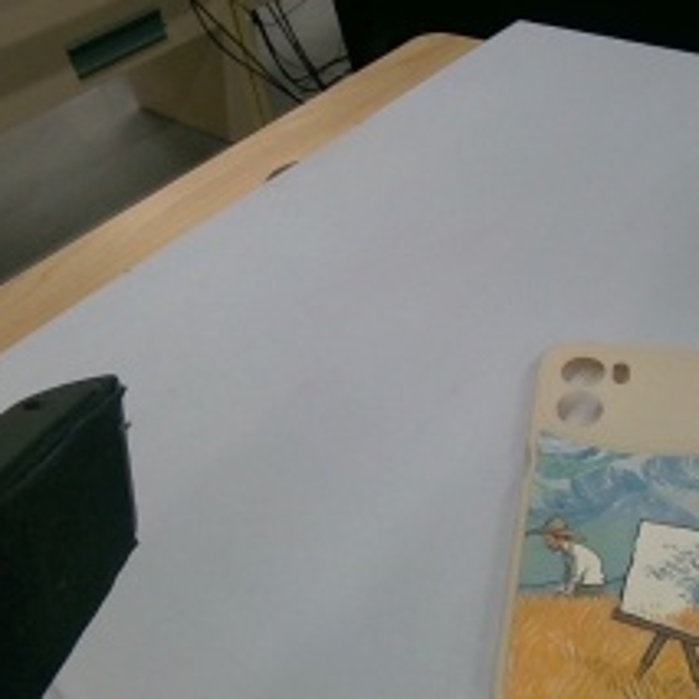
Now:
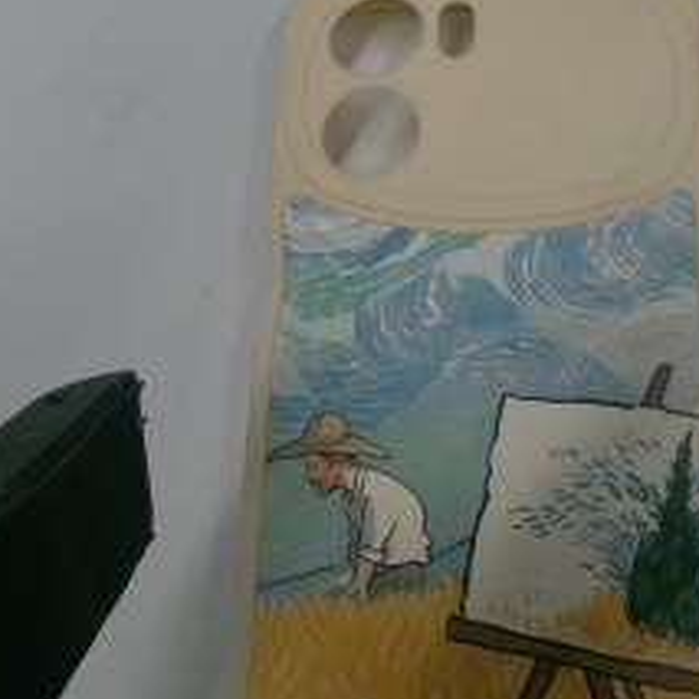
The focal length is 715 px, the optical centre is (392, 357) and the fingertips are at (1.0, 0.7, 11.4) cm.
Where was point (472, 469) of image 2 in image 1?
[625, 548]
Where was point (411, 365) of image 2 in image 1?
[597, 503]
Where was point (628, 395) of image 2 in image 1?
out of view
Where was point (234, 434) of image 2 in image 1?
[506, 526]
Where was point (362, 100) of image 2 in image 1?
[574, 396]
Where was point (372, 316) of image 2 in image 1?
[579, 481]
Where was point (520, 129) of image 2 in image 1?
[650, 414]
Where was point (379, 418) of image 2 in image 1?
[581, 522]
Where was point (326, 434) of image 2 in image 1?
[555, 526]
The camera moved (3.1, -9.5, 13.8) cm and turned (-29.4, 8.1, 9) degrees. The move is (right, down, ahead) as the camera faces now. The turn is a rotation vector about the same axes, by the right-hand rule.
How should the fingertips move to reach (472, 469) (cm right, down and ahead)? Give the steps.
In image 1: (625, 548)
Lens distortion: small
Corrected for the turn = (625, 548) rotated by (29.4, -8.1, -9) degrees = (514, 143)
Parallax in y = 143 - 469 = -326 px
Pixels from centre = 143 - 357 = -214 px
Depth = (focal length * move down - pixels from centre * move ahead) / parallax = (715 * (-9.5) - (-214) * 13.8) / (-326) = (-6792.5 - (-2953.2)) / (-326) = -3839.3 / (-326) = 11.8 cm
Right of the camera = (x - centre x) * depth / focal length = (472 - 392) * 11.8 / 715 = 1.3 cm
Down from the camera = (y - centre y) * depth / focal length = (469 - 357) * 11.8 / 715 = 1.8 cm
Offset = (right, down, depth) - fingertips = (1.3, 1.8, 11.8) - (1.0, 0.7, 11.4) = (0.3, 1.1, 0.4) cm
Would the fingertips close on that exact spot? maybe
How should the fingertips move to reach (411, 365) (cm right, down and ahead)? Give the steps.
In image 1: (597, 503)
Lens distortion: small
Corrected for the turn = (597, 503) rotated by (29.4, -8.1, -9) degrees = (486, 102)
Parallax in y = 102 - 365 = -263 px
Pixels from centre = 102 - 357 = -255 px
Depth = (focal length * move down - pixels from centre * move ahead) / parallax = (715 * (-9.5) - (-255) * 13.8) / (-263) = (-6792.5 - (-3519)) / (-263) = -3273.5 / (-263) = 12.4 cm
Right of the camera = (x - centre x) * depth / focal length = (411 - 392) * 12.4 / 715 = 0.3 cm
Down from the camera = (y - centre y) * depth / focal length = (365 - 357) * 12.4 / 715 = 0.1 cm
Offset = (right, down, depth) - fingertips = (0.3, 0.1, 12.4) - (1.0, 0.7, 11.4) = (-0.7, -0.6, 1.0) cm
Would the fingertips close on that exact spot? maybe
